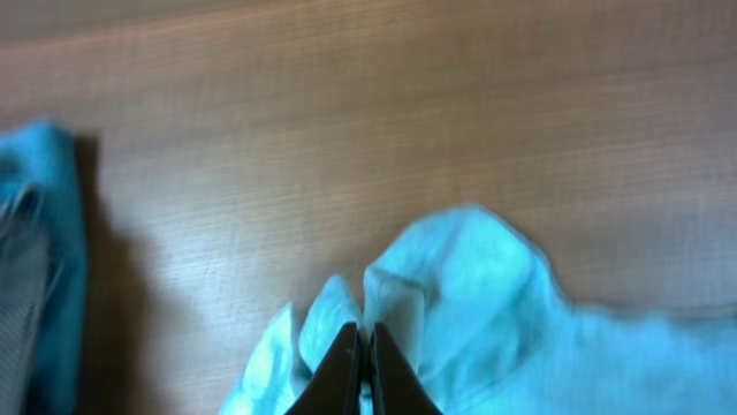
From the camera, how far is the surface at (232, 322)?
22.0 cm
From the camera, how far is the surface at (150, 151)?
24.6 cm
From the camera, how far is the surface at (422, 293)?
20.2 cm
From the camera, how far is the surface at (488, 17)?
24.0 cm
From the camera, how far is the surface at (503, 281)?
20.0 cm
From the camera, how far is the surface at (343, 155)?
23.3 cm
